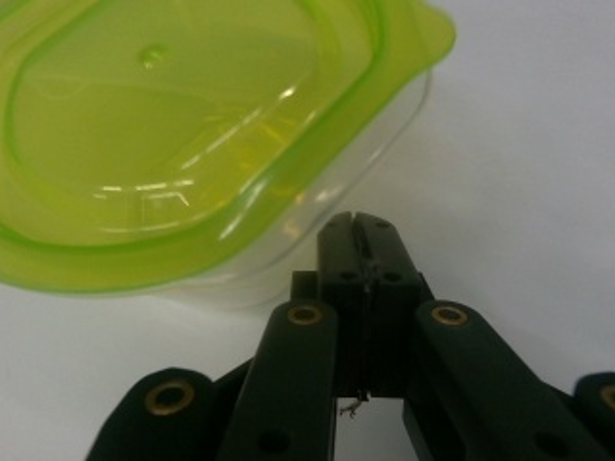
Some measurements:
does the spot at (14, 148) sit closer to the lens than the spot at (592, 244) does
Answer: no
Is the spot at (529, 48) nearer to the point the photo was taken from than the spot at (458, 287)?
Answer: no
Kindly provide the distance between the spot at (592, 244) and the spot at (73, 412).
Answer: approximately 0.160 m
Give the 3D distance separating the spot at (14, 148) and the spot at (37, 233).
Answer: approximately 0.047 m
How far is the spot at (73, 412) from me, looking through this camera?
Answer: approximately 0.120 m
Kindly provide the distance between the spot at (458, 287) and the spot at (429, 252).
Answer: approximately 0.013 m
